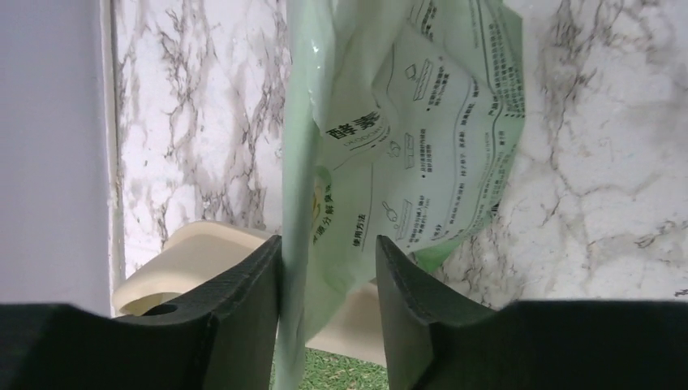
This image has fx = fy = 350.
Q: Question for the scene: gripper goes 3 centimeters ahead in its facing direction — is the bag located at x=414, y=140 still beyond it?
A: yes
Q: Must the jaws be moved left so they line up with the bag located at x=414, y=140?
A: no
